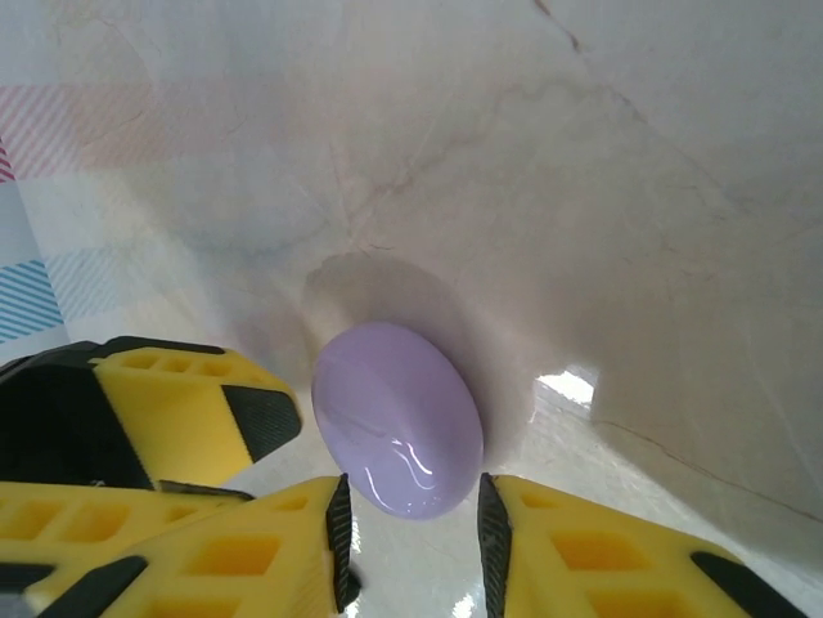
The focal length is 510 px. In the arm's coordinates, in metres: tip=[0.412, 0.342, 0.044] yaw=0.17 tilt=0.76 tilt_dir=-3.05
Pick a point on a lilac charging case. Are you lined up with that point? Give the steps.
Lilac charging case: pixel (395, 411)
Where the gripper would land if it went straight down: (478, 449)
Error right in the image: about -0.016 m
Error up in the image: about 0.006 m
Image right, in the arm's axes = (cos(yaw), sin(yaw)) = (cos(0.17), sin(0.17)) = (0.986, 0.169)
Image up, in the arm's axes = (-sin(yaw), cos(yaw)) = (-0.169, 0.986)
Move = error right * image right + error up * image up = -0.016 * (0.986, 0.169) + 0.006 * (-0.169, 0.986) = (-0.017, 0.003) m
Target = tip + move = (0.412, 0.342) + (-0.017, 0.003) = (0.395, 0.345) m
Length of the move = sqrt((-0.017)^2 + 0.003^2) = 0.017 m
Lined up (within 0.02 m)? 0.017 < 0.02, so yes
